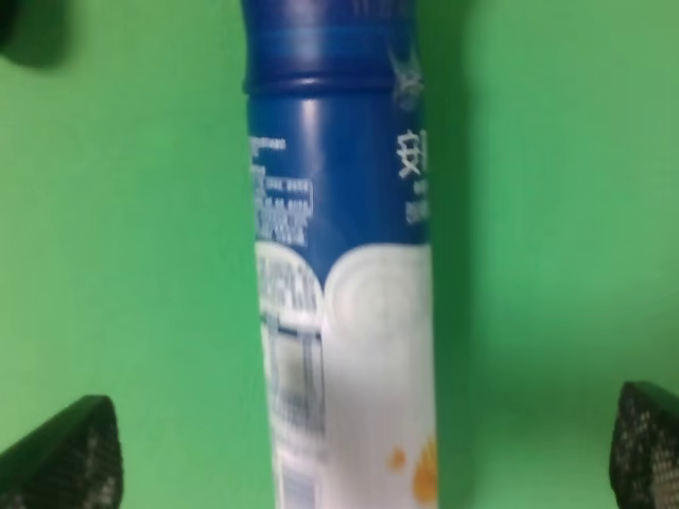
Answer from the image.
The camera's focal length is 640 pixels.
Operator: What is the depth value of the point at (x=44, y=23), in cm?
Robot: Roughly 19 cm.
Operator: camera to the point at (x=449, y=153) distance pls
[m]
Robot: Roughly 0.20 m.
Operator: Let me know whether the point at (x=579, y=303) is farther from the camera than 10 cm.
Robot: Yes.
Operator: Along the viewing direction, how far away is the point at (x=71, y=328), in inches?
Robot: Roughly 8 in.
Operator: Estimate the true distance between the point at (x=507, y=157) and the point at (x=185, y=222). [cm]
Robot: Roughly 10 cm.
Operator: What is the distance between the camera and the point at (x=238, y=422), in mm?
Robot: Roughly 223 mm.
